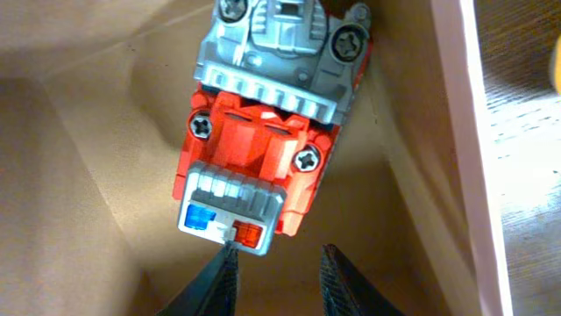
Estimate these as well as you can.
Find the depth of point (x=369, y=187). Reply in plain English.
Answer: The camera sees point (x=369, y=187) at a depth of 0.170 metres.
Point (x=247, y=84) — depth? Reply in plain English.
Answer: Point (x=247, y=84) sits 0.092 metres from the camera.
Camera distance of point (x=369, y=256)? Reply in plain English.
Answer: Point (x=369, y=256) is at a depth of 0.184 metres.
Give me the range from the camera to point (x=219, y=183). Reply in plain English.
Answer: Along the camera's viewing axis, point (x=219, y=183) is 0.094 metres out.
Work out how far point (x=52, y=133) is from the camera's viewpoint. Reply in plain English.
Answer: In this image, the depth of point (x=52, y=133) is roughly 0.170 metres.
